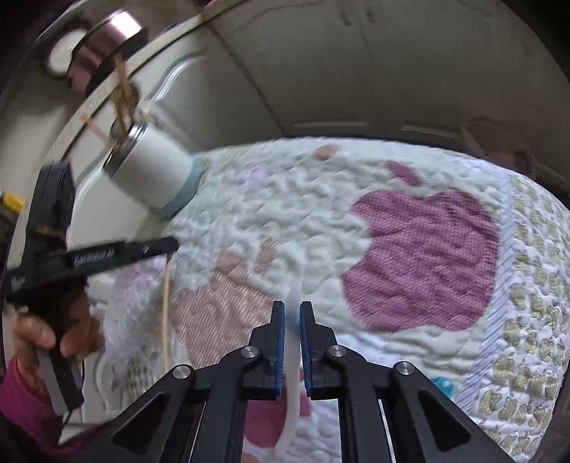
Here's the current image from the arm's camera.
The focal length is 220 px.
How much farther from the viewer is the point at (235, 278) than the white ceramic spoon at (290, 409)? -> approximately 6.7 cm
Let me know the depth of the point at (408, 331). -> approximately 12.2 cm
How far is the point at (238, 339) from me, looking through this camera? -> approximately 17.1 cm
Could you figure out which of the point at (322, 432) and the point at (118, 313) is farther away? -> the point at (118, 313)
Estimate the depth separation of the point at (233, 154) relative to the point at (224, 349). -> approximately 9.3 cm
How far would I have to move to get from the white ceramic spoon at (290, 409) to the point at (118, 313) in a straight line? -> approximately 31.4 cm
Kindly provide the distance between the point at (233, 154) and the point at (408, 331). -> approximately 27.7 cm
